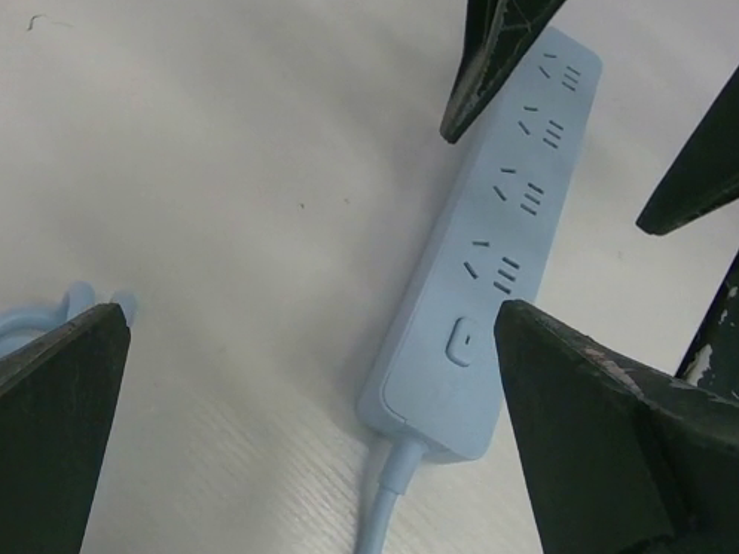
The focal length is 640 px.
axial distance tip to the white power strip seen at (428, 403): 14 millimeters.
